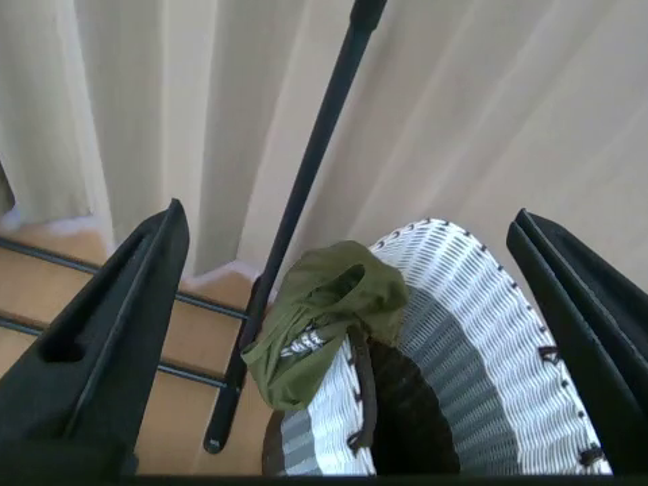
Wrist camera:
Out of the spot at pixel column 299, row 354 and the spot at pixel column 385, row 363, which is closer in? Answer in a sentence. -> Of the spot at pixel column 299, row 354 and the spot at pixel column 385, row 363, the shallower in depth is the spot at pixel column 299, row 354.
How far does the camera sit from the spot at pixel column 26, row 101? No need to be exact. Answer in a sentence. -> The spot at pixel column 26, row 101 sits 76cm from the camera.
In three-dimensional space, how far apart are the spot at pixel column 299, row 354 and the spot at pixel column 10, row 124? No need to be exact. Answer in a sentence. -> Measured point to point, the spot at pixel column 299, row 354 and the spot at pixel column 10, row 124 are 73cm apart.
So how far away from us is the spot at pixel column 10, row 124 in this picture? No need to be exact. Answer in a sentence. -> The camera depth at the spot at pixel column 10, row 124 is 82cm.
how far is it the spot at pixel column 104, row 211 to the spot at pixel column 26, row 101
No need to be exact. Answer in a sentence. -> Taking depth into account, the spot at pixel column 104, row 211 and the spot at pixel column 26, row 101 are 26cm apart.
